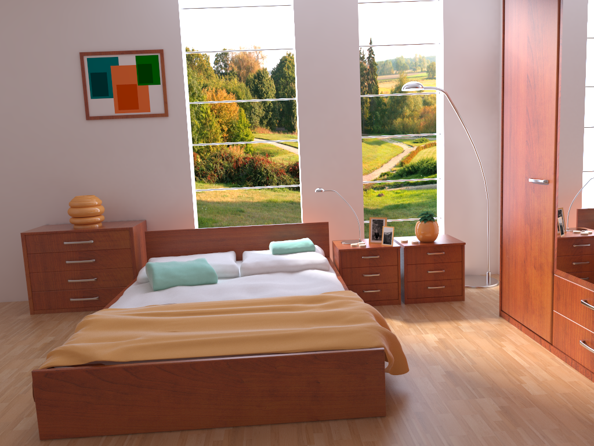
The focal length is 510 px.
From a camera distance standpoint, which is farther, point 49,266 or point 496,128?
point 496,128

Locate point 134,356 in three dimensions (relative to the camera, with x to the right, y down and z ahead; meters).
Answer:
(-0.67, 0.55, 2.13)

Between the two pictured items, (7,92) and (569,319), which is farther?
(7,92)

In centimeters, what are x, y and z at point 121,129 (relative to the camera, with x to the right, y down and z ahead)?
(-140, -75, 410)

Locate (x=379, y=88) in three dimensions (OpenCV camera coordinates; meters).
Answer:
(0.97, -1.59, 6.07)

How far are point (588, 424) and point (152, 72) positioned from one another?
143 inches

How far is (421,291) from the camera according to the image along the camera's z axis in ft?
12.1

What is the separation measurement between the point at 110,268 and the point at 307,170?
1.71 m

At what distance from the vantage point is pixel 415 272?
366cm

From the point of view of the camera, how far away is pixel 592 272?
2337 mm

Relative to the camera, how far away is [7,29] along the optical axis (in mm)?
3955

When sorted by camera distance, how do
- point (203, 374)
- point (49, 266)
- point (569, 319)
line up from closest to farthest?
point (203, 374) → point (569, 319) → point (49, 266)

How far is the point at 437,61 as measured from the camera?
14.1 feet

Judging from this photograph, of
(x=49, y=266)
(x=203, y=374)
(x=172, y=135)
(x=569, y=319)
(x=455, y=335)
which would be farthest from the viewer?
(x=172, y=135)

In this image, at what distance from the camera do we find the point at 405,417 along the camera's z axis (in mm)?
2150

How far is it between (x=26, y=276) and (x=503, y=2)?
12.3 feet

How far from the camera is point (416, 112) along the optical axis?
603 centimetres

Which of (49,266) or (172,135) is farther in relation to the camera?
(172,135)

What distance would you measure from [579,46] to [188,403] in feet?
7.66

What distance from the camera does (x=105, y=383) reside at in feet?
6.82

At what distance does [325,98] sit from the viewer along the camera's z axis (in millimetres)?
4151

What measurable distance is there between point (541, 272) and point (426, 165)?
3.43 m

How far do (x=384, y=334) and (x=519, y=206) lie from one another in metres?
1.30
